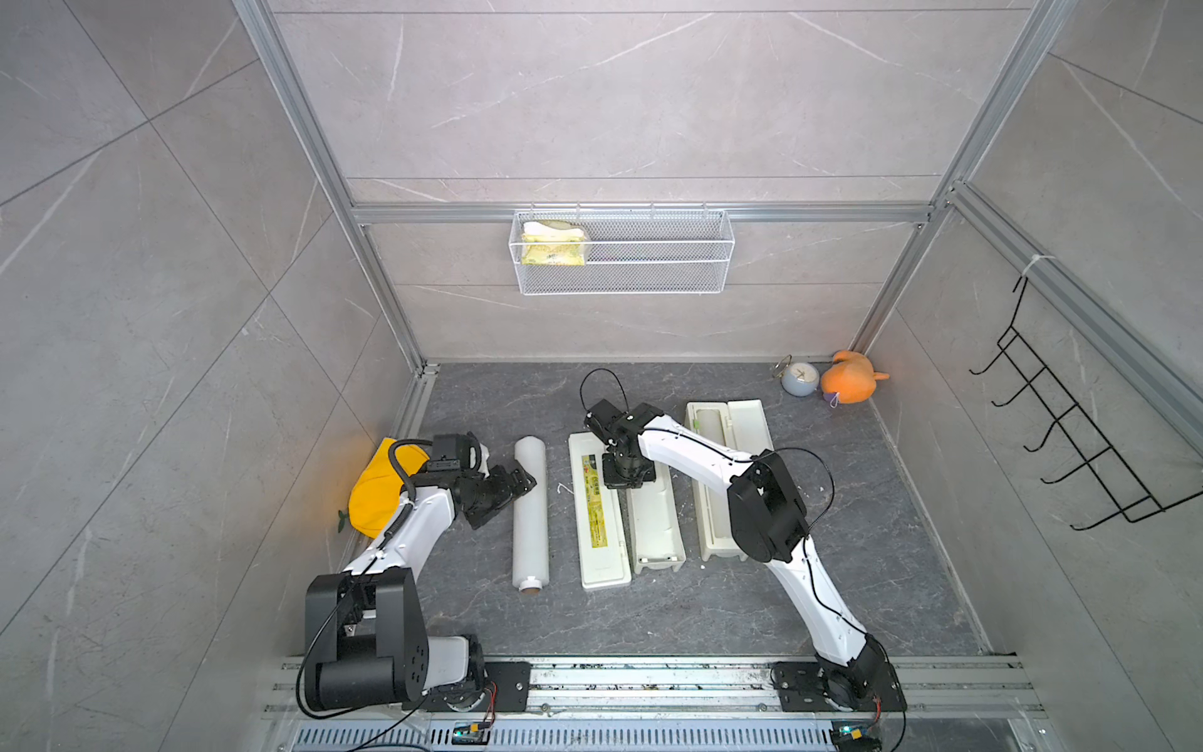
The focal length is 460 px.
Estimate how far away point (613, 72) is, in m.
0.75
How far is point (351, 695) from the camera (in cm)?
41.8
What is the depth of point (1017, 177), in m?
0.77
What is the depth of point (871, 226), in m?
0.97
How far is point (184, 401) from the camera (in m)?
0.60
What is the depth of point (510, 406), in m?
1.14
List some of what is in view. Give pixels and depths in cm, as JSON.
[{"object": "yellow packet in basket", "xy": [544, 242], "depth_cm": 88.5}, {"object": "black wire hook rack", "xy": [1135, 502], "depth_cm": 58.7}, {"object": "white wire mesh basket", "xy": [578, 251], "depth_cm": 88.4}, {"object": "orange plush toy", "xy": [851, 375], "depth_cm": 109.3}, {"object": "aluminium front rail", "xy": [562, 687], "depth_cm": 76.3}]
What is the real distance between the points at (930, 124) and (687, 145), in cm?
43.7
